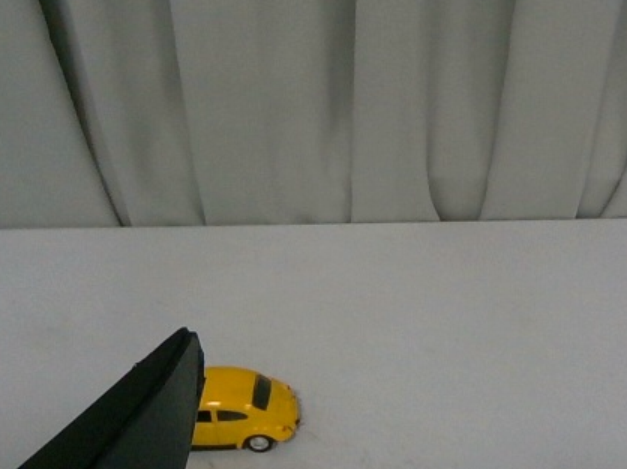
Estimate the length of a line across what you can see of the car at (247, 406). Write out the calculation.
Real size ~ 4.5 cm
Endpoints: (245, 446), (249, 370)
Apparent size = sqrt((249 - 245)**2 + (446 - 370)**2) = 76 px
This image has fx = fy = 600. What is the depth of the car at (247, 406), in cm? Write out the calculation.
Distance from the camera = focal length * real size / apparent size = 600 * 4.5 / 76 = 35.5 cm
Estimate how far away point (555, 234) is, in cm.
57.3
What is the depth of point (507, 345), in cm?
44.7
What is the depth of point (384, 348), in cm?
44.6
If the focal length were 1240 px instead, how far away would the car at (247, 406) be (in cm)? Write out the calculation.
Distance from the camera = focal length * real size / apparent size = 1240 * 4.5 / 76 = 73.4 cm
